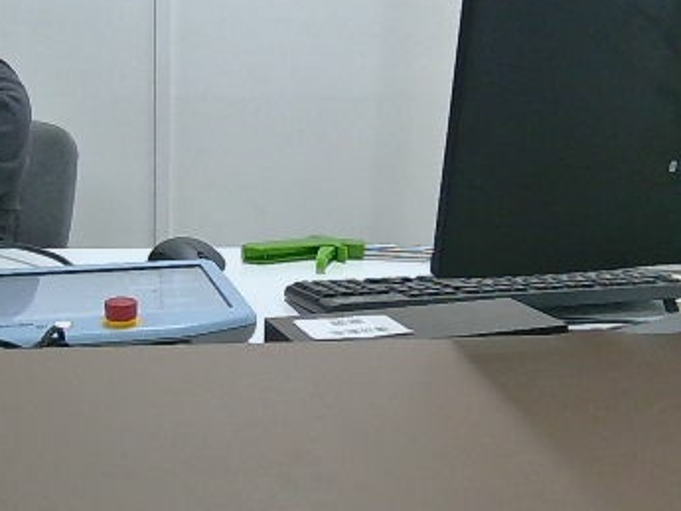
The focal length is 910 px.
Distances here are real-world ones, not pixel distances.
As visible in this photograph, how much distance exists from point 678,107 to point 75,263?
70.2 centimetres

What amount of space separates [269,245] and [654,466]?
2.629 feet

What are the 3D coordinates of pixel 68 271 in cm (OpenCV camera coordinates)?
(-28.7, 1.6, 94.4)

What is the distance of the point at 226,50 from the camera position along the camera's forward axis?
2364 mm

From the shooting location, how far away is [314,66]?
2439 millimetres

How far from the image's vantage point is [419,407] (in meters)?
0.457

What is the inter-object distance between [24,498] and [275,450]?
109 millimetres

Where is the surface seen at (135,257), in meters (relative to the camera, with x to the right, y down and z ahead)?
(-0.260, 0.002, 1.142)

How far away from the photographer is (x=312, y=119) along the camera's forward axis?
8.114 ft

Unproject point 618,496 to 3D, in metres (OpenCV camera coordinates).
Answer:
(0.114, 0.099, 0.379)

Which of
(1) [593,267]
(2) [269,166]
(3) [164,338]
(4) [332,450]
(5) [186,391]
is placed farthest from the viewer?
(2) [269,166]

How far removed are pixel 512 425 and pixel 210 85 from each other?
204.4 cm

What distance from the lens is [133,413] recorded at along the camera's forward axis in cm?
42.9

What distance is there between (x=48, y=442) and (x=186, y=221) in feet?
6.824

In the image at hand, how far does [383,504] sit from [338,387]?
123 millimetres

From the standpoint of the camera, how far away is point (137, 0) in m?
2.275

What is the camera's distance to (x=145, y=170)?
7.812 feet

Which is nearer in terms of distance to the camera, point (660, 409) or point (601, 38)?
point (660, 409)

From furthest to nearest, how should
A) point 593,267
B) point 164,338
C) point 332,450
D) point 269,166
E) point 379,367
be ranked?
point 269,166 → point 164,338 → point 593,267 → point 379,367 → point 332,450

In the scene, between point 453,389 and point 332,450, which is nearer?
point 332,450

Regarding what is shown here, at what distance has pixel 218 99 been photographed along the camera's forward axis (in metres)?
2.390

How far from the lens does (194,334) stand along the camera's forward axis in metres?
0.785

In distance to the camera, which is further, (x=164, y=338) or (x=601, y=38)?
(x=164, y=338)
